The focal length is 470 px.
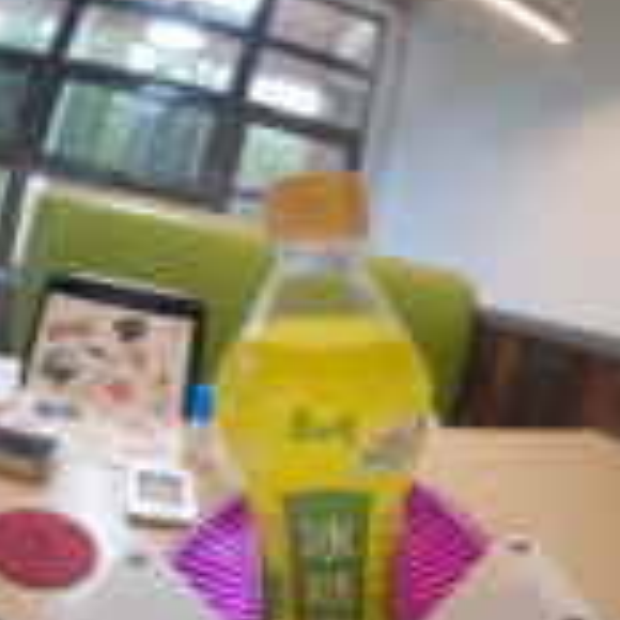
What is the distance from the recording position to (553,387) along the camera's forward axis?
1.06m

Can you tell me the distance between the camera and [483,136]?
178.2 cm

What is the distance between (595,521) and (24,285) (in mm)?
1267

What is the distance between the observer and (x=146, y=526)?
325 mm

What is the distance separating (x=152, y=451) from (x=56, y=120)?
9.212ft

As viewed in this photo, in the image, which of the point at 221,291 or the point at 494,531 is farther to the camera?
the point at 221,291

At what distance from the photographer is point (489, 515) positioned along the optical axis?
450 mm

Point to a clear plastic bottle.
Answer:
(328, 424)

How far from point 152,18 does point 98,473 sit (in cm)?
307.1

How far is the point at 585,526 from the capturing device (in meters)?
0.43

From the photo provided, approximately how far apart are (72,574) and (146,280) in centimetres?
96.2

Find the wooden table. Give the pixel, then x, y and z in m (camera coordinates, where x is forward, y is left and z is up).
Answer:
[611,505], at (0.486, -0.399, -0.266)

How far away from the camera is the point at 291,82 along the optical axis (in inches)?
115.14

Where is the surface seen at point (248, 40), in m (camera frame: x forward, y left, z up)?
(2.752, 0.432, 1.810)

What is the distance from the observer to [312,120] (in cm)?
300.0

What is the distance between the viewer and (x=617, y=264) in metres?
1.05

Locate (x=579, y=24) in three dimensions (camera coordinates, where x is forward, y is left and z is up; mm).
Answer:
(1207, -947, 1010)

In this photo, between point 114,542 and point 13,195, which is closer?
point 114,542

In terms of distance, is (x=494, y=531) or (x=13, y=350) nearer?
(x=494, y=531)
